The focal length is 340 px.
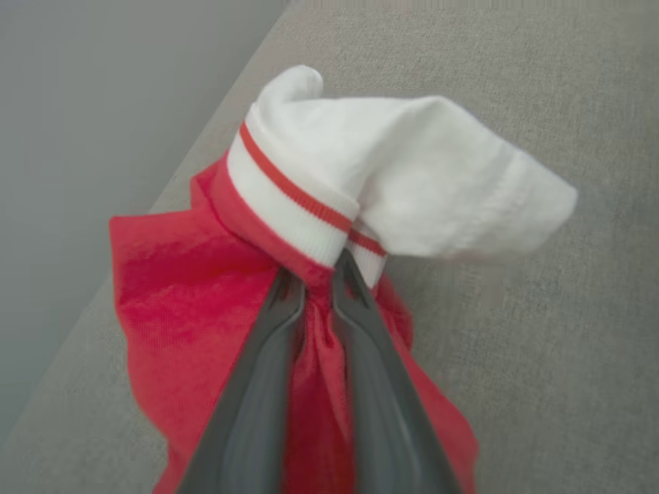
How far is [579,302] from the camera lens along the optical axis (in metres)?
0.181

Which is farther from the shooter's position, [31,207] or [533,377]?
[31,207]

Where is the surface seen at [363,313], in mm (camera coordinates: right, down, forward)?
(8, 15, 78)

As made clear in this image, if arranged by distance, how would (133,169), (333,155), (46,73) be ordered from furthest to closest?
(133,169) → (46,73) → (333,155)

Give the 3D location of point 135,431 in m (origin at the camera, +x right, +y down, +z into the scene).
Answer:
(-0.116, 0.111, 0.192)

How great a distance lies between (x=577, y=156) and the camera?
217mm

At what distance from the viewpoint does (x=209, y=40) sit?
0.518m

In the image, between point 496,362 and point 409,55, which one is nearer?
point 496,362

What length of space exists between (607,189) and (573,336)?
0.095 metres

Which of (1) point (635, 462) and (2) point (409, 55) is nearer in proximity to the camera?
(1) point (635, 462)

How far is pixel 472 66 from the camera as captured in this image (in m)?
0.268

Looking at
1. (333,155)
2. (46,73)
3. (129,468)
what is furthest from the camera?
(46,73)

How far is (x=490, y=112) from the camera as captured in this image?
243mm

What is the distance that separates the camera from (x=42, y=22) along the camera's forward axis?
319 mm

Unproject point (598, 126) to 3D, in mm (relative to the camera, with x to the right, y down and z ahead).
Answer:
(176, -79, 224)

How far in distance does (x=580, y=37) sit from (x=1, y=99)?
21.54 inches

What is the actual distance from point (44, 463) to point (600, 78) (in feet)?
1.505

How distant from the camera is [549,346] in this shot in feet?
0.573

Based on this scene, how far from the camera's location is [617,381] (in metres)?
0.165

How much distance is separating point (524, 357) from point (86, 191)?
1.696 ft

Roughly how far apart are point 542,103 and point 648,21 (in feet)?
0.429

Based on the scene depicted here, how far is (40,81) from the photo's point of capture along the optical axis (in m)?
0.337

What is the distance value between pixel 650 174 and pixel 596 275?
0.262ft
